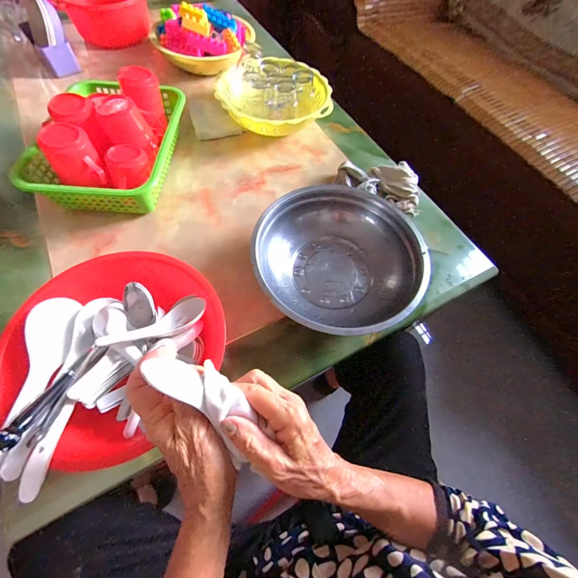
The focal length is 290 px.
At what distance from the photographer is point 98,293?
1.266 ft

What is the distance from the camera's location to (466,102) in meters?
0.817

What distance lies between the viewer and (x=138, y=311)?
0.361 metres

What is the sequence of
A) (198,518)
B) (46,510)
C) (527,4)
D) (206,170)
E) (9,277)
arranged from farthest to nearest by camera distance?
(527,4)
(206,170)
(9,277)
(46,510)
(198,518)

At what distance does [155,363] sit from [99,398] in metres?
0.153

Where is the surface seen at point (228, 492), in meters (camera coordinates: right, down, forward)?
(-0.050, 0.167, 0.237)

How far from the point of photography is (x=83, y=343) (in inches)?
13.84

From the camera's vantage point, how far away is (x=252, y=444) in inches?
8.84

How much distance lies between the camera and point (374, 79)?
104.7cm

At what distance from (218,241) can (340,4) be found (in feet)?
3.770

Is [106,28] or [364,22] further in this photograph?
[364,22]

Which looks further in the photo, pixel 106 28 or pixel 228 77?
pixel 106 28

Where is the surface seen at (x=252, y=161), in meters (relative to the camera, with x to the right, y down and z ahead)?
(-0.076, -0.267, 0.603)

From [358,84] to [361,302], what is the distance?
1.068 meters

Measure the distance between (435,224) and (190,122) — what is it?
557 millimetres

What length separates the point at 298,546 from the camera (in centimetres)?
34.3

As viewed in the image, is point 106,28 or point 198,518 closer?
point 198,518

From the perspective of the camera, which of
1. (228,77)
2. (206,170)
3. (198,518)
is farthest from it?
(228,77)

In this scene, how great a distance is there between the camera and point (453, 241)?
53.2 cm

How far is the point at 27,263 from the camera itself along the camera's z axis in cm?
45.5

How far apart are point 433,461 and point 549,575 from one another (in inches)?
10.76

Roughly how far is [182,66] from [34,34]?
35.0 cm

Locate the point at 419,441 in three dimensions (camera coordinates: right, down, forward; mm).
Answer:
(219, 254, 481)
